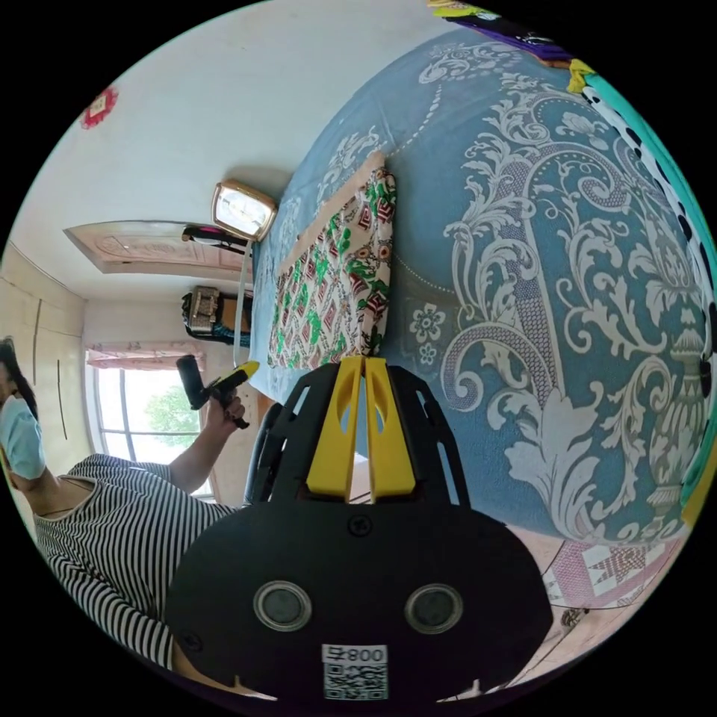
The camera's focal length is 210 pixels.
Distance from camera to the spot at pixel [266, 199]: does it exceed 20 in?
Yep.
The spot at pixel [301, 336] and the spot at pixel [535, 314]: which of them is farther from the lens?
The spot at pixel [301, 336].
farther from camera: the spot at pixel [464, 328] than the spot at pixel [285, 208]?
Nope.
Is the gap between the camera and the spot at pixel [316, 223] smaller than 40 in?
Yep.
the depth at the spot at pixel [229, 258], in inches?
84.9 in.
Kindly provide the distance between the spot at pixel [229, 258] and the spot at pixel [535, 314]. In inches, please.
118.4 in.
What distance separates the spot at pixel [266, 199] from the spot at pixel [464, 328], in inches?
60.0 in.
